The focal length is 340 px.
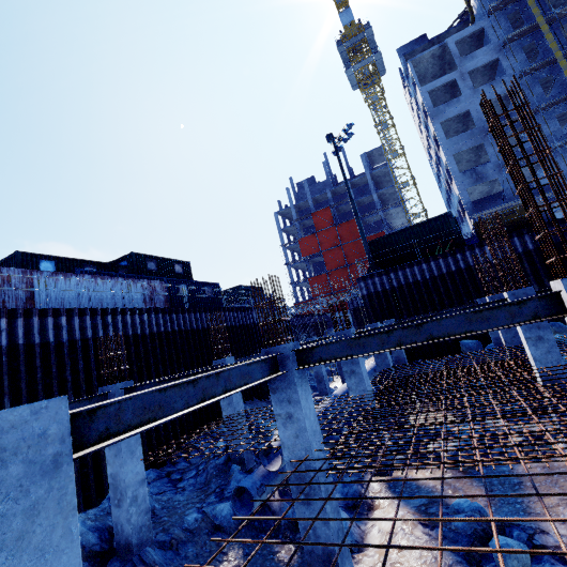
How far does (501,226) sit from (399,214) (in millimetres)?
59829

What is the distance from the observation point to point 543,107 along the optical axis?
3238 centimetres

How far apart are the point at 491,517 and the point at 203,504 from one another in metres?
9.84

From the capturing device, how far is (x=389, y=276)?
23.0 meters

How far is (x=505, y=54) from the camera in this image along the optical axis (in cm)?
3446

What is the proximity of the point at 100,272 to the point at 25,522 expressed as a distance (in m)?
17.2

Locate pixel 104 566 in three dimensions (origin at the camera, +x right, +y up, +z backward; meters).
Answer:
(-4.14, -6.48, -8.04)

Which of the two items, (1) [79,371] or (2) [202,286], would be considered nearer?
(1) [79,371]

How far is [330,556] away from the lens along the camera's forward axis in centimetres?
622

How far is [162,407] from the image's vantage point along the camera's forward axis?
3974 mm

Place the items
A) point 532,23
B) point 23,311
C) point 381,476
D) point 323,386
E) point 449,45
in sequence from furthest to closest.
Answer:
point 449,45
point 532,23
point 323,386
point 23,311
point 381,476

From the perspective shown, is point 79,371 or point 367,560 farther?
point 79,371

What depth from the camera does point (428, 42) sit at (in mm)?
41755

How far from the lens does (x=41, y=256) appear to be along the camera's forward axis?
65.0ft

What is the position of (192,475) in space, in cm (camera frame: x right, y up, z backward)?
(-355, -734, -1342)

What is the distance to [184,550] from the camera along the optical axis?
30.0ft

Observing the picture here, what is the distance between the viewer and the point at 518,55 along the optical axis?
3419 cm

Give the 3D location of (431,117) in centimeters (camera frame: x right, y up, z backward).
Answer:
(1608, 1823, -3724)

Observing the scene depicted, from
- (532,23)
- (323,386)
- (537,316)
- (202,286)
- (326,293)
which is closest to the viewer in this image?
(537,316)

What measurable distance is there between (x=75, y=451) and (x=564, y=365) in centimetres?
1034

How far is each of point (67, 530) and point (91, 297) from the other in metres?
16.2

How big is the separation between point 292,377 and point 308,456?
1.40m
